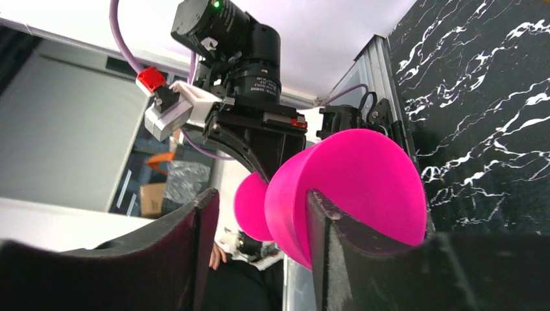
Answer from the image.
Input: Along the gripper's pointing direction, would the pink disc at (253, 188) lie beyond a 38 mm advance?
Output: yes
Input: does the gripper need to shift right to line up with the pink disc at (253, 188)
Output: no
